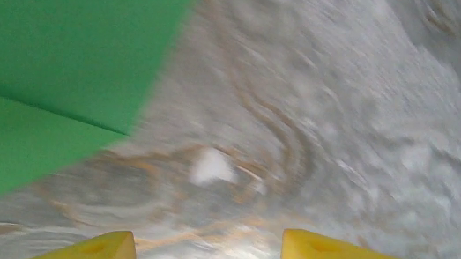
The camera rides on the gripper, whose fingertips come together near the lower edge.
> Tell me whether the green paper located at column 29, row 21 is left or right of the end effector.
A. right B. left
B.
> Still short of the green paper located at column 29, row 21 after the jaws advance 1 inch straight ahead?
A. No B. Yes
B.
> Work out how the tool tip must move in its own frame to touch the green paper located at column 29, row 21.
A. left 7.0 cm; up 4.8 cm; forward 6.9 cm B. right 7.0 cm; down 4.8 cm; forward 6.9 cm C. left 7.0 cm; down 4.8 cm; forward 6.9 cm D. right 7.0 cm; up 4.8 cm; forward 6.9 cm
A.
